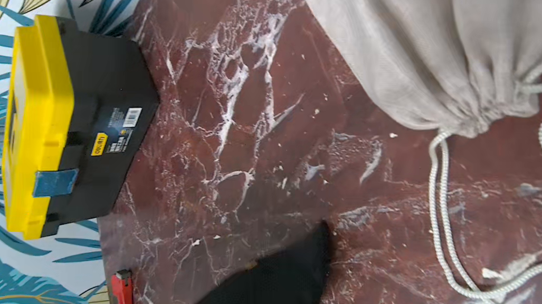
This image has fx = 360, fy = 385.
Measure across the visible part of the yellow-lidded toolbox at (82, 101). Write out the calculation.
Actual span ≈ 34.1 cm
Opposite edges: (69, 222), (90, 33)
Apparent span = √((90 - 69)² + (222 - 33)²) = 190 px
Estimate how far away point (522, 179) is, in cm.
20.8
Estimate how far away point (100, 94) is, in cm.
49.2
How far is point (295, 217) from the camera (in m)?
0.346
